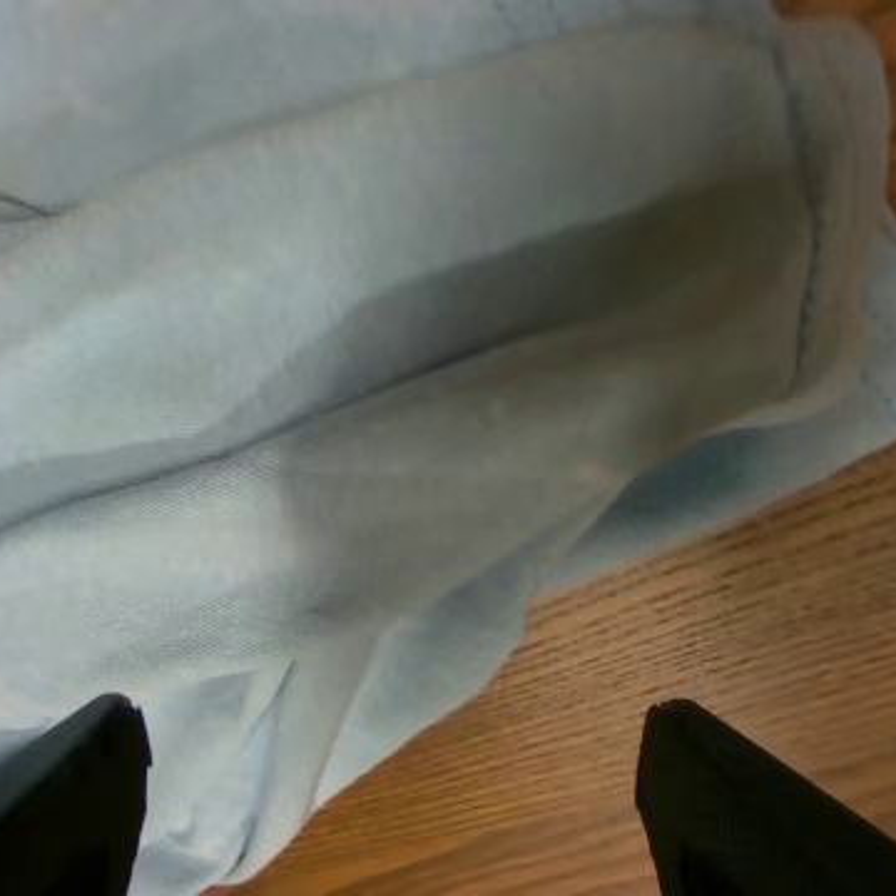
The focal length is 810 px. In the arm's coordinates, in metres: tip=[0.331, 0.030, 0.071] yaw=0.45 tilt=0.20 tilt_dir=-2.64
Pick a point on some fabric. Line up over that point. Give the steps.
Fabric: at (284, 319)
Spot straight below the gripper: (454, 507)
Gap right in the picture ≈ -0.032 m
Gap up in the picture ≈ 0.031 m
Picture right, in the arm's axes = (cos(yaw), sin(yaw)) = (cos(0.45), sin(0.45)) = (0.900, 0.435)
Picture up, in the arm's axes = (-sin(yaw), cos(yaw)) = (-0.435, 0.900)
Move = gap right · picture right + gap up · picture up = -0.032 · (0.900, 0.435) + 0.031 · (-0.435, 0.900) = (-0.042, 0.014) m
Target = tip + move = (0.331, 0.030) + (-0.042, 0.014) = (0.289, 0.044) m
Length of the move = √((-0.042)² + 0.014²) = 0.044 m
Lined up to begin with (within 0.02 m)? 0.044 ≥ 0.02, so no
